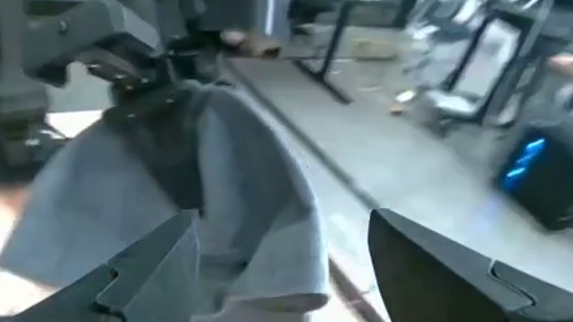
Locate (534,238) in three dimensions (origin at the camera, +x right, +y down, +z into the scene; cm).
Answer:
(136.4, 43.1, 246.8)

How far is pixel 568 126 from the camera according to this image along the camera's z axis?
8.547 feet

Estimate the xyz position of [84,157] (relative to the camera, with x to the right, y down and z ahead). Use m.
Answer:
(-0.116, -0.002, 0.233)

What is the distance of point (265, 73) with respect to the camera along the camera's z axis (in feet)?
10.941

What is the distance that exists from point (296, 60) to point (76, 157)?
3595 millimetres

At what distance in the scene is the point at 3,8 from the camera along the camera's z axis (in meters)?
0.476

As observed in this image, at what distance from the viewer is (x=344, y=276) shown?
2.017 feet

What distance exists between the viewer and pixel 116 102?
0.239 m

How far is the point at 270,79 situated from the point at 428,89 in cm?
135.0

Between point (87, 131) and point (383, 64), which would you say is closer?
point (87, 131)

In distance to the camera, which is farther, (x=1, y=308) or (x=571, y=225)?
(x=571, y=225)

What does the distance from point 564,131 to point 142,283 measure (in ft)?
9.699

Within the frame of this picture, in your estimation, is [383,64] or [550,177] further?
[383,64]

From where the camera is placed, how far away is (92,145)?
235 millimetres

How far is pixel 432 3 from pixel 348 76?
45.46 inches

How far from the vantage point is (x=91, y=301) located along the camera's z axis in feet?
0.193

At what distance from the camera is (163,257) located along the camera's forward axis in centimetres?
7.4
